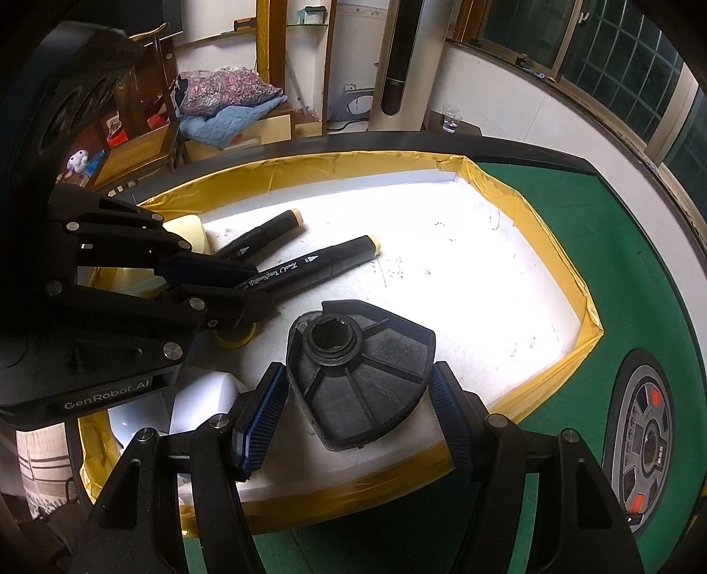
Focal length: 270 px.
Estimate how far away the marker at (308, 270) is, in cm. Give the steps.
Actual size ≈ 1.6 cm
Edge pixels: (303, 255), (314, 284)
Size in the image = √((314 - 303)² + (284 - 255)²) = 31 px
Distance from the camera = focal length × actual size / size in the image = 270 × 1.6 / 31 = 13.9 cm
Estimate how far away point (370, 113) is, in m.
1.590
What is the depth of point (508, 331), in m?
0.148
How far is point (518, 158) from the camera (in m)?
0.280
